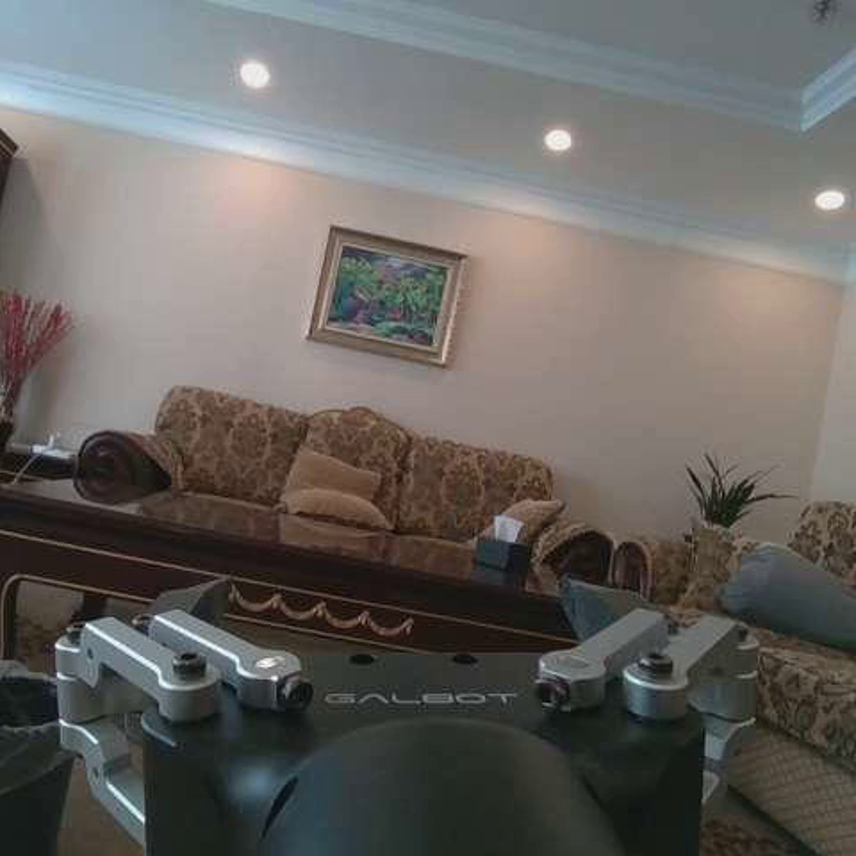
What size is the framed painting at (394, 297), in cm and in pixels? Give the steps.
Physical span ≈ 77.3 cm
Edge pixels: (319, 282), (455, 310)
Span in pixels = √((455 - 319)² + (310 - 282)²) = 139 px
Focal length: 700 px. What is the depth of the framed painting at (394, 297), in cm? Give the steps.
Depth = focal length × physical span / span in pixels = 700 × 77.3 / 139 = 389.3 cm
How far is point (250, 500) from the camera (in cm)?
343.9
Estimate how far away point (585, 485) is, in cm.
390.0
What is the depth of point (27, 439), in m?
3.704
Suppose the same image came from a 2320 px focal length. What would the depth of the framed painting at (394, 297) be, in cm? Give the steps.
Depth = focal length × physical span / span in pixels = 2320 × 77.3 / 139 = 1290.2 cm
